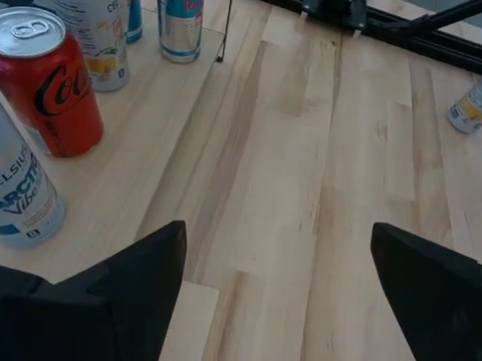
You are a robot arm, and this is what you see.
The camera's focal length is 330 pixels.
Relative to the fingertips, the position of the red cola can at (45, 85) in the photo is higher.
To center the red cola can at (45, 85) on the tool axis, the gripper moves 17.3 centimeters to the left and 4.2 centimeters up.
